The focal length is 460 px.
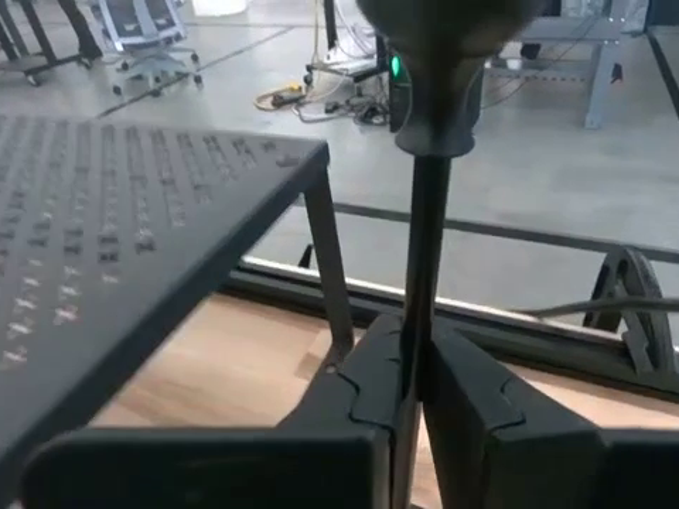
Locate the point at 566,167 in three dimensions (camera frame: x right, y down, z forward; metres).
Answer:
(1.103, -0.422, 2.178)

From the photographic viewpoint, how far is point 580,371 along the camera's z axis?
25.4 centimetres

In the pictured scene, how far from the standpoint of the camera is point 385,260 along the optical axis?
5.625 feet

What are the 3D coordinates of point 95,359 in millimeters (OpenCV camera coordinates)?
(-59, 25, 114)

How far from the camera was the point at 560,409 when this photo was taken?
0.061 m

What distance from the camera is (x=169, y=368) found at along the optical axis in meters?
0.290

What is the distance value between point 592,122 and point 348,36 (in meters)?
1.911

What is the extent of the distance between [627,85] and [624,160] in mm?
1206

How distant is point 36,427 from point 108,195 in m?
0.102

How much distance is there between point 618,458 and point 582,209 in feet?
6.889

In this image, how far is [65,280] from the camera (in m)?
0.140

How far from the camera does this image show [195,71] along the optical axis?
393.7 cm

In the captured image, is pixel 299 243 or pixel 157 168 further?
pixel 299 243

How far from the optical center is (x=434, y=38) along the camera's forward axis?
0.217ft

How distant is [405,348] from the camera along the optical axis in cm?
9.2

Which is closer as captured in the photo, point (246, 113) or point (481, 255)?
point (481, 255)

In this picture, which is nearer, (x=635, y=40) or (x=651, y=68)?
(x=651, y=68)

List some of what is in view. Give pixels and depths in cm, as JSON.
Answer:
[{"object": "black candle stick holder", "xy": [425, 269], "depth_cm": 8.8}]
